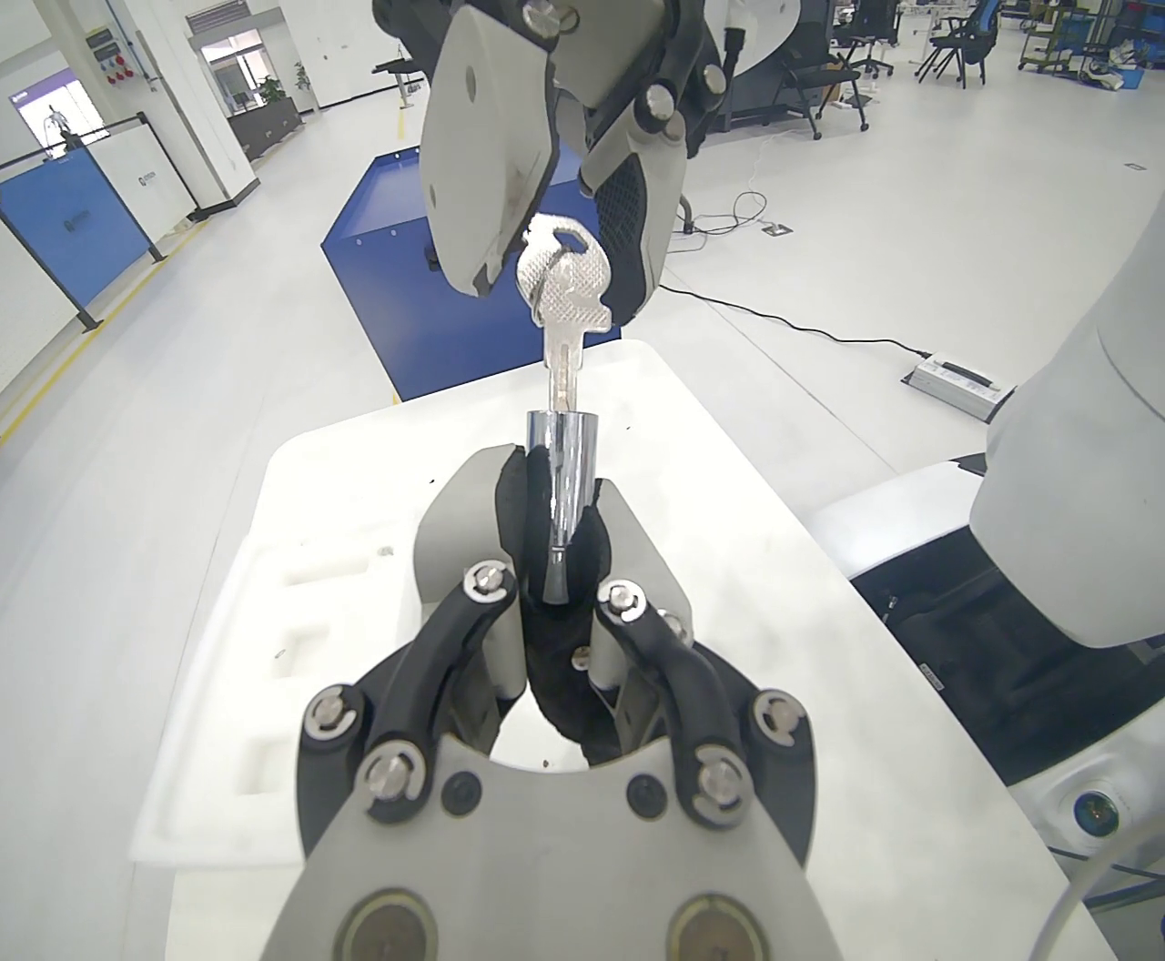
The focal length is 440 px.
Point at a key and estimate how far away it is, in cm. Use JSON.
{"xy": [564, 268], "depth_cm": 11.7}
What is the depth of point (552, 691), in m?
0.111
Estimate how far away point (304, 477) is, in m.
0.589
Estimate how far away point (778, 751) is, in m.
0.065
